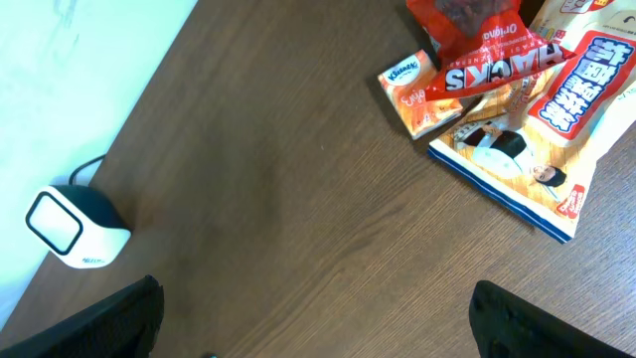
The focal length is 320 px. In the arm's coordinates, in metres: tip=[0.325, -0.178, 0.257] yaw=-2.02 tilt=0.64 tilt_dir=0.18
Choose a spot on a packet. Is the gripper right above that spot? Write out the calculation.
Packet: pixel (404, 80)
Spot straight below the gripper: (418, 228)
Error right in the image ~ -0.006 m
Error up in the image ~ 0.149 m
Image right, in the arm's axes = (cos(yaw), sin(yaw)) = (cos(-2.02), sin(-2.02)) = (-0.434, -0.901)
Image up, in the arm's axes = (-sin(yaw), cos(yaw)) = (0.901, -0.434)
Move = error right * image right + error up * image up = -0.006 * (-0.434, -0.901) + 0.149 * (0.901, -0.434) = (0.137, -0.059) m
New position = tip + move = (0.325, -0.178) + (0.137, -0.059) = (0.462, -0.237) m
Length of the move = sqrt(0.137**2 + (-0.059)**2) = 0.149 m
Lined up (within 0.02 m)? 0.149 >= 0.02, so no
